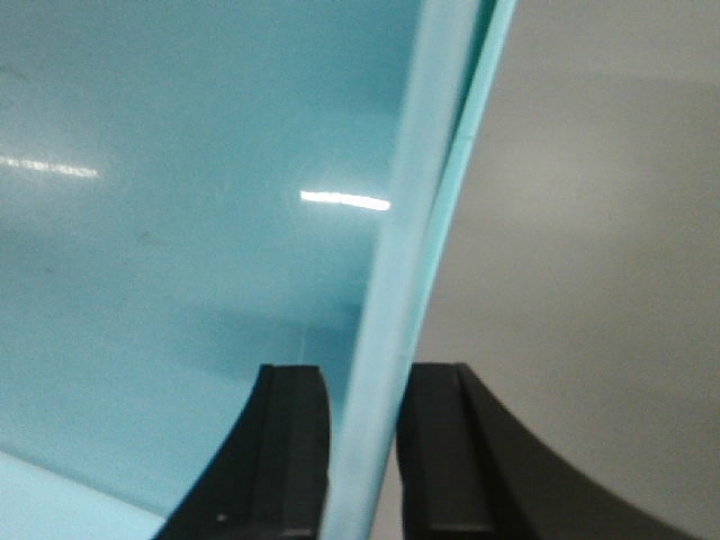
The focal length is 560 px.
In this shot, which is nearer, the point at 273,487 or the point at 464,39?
the point at 273,487

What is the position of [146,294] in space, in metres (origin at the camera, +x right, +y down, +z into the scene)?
(-0.090, 0.018, 0.235)

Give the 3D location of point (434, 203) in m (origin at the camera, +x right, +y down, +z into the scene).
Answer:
(0.017, -0.011, 0.129)

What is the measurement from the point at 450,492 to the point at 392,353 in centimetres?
3.1

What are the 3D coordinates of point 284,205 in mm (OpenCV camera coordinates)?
(-31, -19, 225)

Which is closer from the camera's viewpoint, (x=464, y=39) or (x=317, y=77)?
(x=464, y=39)

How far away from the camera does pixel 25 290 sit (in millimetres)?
236

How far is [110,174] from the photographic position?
0.23 m

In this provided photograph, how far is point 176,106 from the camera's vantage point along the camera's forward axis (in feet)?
0.75

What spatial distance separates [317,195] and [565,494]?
16.6cm

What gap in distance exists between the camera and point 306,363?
0.23 meters

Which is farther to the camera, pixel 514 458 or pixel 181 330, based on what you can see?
pixel 181 330

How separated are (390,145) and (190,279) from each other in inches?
3.93

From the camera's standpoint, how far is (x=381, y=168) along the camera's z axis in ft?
0.74

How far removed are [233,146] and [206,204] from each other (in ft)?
0.09

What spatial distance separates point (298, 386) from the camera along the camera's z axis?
99mm

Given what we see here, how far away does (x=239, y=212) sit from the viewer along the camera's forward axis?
0.755 ft

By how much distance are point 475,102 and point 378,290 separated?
6.20 inches

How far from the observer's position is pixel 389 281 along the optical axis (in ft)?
0.43

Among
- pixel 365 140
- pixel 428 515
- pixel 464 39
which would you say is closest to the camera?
pixel 428 515

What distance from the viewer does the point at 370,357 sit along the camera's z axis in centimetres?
10.9

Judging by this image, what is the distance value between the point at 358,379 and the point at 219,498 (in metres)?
0.04

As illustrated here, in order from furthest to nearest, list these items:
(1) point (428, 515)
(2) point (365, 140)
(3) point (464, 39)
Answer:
(2) point (365, 140)
(3) point (464, 39)
(1) point (428, 515)
